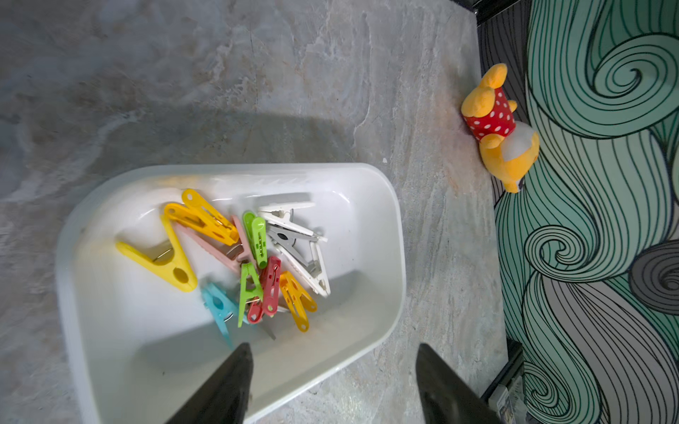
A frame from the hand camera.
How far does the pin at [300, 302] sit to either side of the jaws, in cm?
Looks like 3.5 centimeters left.
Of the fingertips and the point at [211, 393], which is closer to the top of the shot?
The fingertips are closer to the top edge than the point at [211, 393].
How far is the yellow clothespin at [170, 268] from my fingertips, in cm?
Around 15.3 centimeters, I'd say.
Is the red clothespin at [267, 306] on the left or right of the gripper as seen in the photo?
Left, I think.
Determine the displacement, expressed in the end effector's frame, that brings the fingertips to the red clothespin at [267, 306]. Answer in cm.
Using the gripper's own axes, the move from the fingertips to the red clothespin at [267, 306] is 6.0 centimeters left, 7.4 centimeters down and 9.2 centimeters forward.
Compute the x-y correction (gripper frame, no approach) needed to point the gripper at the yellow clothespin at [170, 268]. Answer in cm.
Move the gripper 12.5 centimeters left and 2.7 centimeters down.
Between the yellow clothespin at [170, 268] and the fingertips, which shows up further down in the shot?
The fingertips are further down in the shot.
